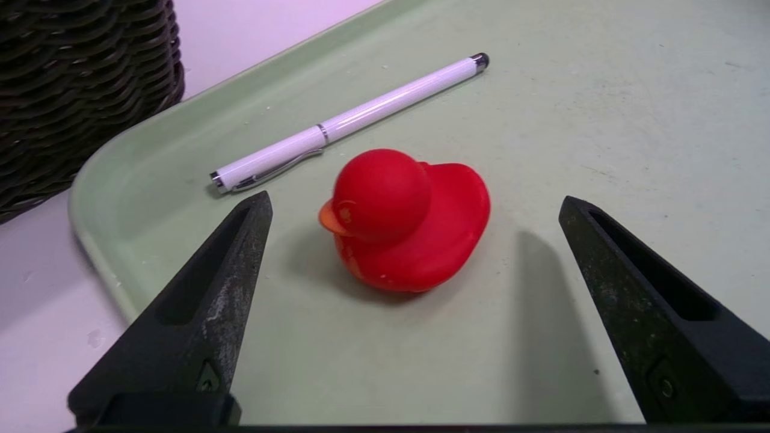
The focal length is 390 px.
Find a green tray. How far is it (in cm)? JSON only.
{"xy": [610, 113], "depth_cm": 17.0}
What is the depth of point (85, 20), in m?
0.133
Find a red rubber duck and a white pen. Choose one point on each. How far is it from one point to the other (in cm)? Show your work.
Red rubber duck: pixel (426, 218), depth ≈ 12.4 cm
White pen: pixel (255, 169), depth ≈ 15.1 cm
Offset in the image plane ≈ 6.6 cm
Depth offset = 15.1 - 12.4 = 2.7 cm
Distance = √(offset in the image plane² + depth offset²) = √(6.6² + 2.7²) = 7.1 cm
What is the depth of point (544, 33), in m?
0.193
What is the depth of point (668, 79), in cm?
17.9
